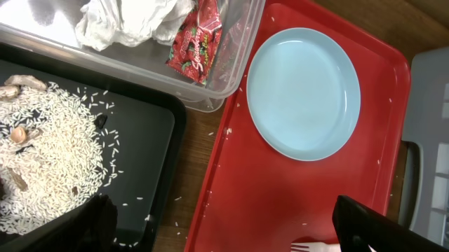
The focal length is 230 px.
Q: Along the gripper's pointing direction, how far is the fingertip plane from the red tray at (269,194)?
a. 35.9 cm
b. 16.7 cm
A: b. 16.7 cm
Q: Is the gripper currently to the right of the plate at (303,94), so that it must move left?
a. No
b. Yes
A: a. No
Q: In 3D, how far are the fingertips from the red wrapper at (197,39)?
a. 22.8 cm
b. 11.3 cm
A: a. 22.8 cm
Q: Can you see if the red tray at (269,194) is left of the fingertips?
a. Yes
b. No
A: b. No
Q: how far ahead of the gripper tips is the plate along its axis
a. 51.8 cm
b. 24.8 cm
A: b. 24.8 cm
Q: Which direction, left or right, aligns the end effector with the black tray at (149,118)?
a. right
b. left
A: b. left
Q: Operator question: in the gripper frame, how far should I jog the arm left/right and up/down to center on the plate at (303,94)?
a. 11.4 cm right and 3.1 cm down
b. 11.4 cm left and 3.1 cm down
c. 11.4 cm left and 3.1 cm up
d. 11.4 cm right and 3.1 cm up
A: a. 11.4 cm right and 3.1 cm down
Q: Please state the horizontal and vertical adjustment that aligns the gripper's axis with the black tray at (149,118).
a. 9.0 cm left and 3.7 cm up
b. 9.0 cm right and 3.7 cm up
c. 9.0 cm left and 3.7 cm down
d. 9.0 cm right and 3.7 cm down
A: c. 9.0 cm left and 3.7 cm down
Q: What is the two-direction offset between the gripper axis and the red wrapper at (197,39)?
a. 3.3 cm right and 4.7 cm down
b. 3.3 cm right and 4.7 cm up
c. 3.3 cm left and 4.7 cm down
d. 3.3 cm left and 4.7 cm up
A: d. 3.3 cm left and 4.7 cm up
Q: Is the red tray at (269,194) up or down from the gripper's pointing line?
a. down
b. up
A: a. down
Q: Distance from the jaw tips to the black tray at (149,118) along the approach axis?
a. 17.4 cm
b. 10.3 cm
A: a. 17.4 cm
